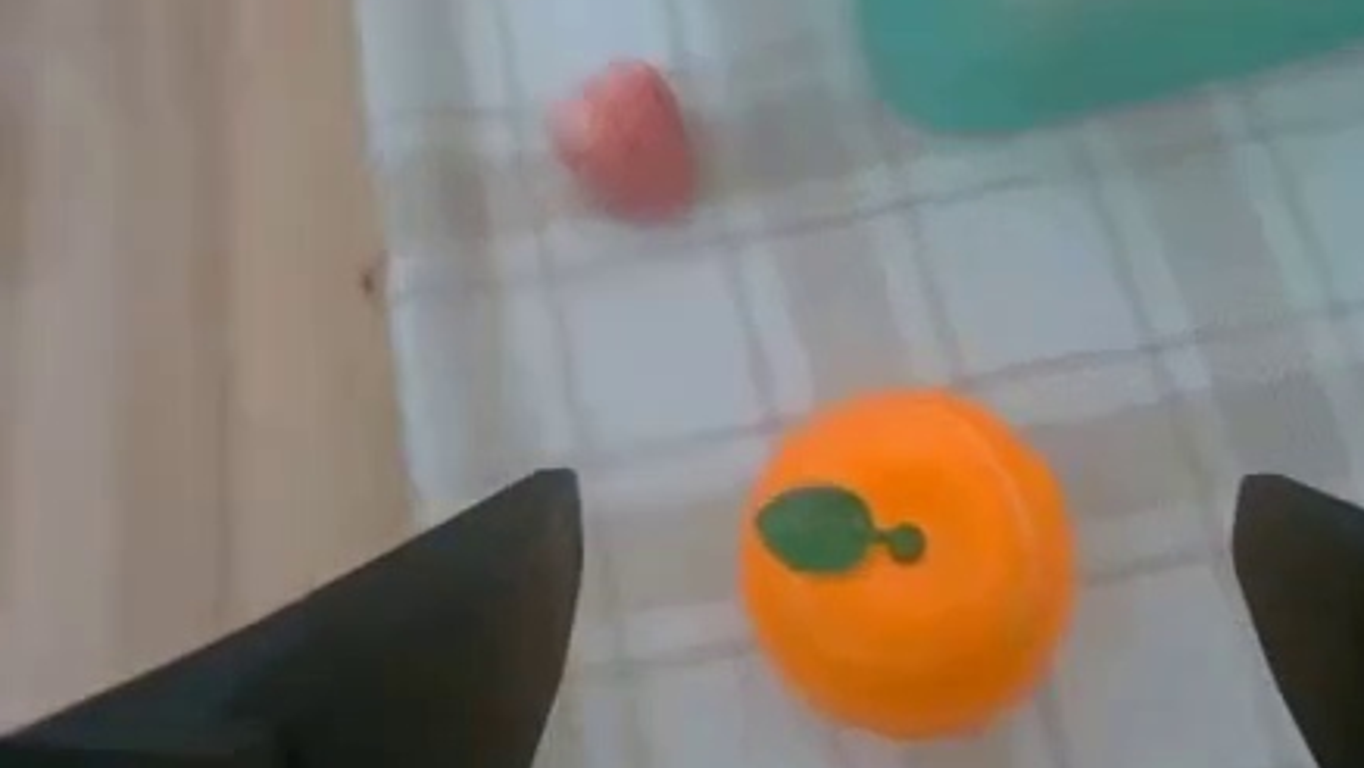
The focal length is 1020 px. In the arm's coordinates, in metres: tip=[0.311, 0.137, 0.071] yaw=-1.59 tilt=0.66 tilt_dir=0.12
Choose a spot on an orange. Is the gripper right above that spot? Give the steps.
Orange: pixel (906, 560)
Where the gripper would land: (928, 561)
Offset right in the image ≈ -0.002 m
Offset up in the image ≈ 0.000 m
Image right, in the arm's axes = (cos(yaw), sin(yaw)) = (cos(-1.59), sin(-1.59)) = (-0.019, -1.000)
Image up, in the arm's axes = (-sin(yaw), cos(yaw)) = (1.000, -0.019)
Move = offset right × image right + offset up × image up = -0.002 × (-0.019, -1.000) + 0.000 × (1.000, -0.019) = (0.000, 0.002) m
Goal = tip + move = (0.311, 0.137) + (0.000, 0.002) = (0.311, 0.139) m
Distance to move = √(0.000² + 0.002²) = 0.002 m
Lined up (within 0.02 m)? 0.002 < 0.02, so yes
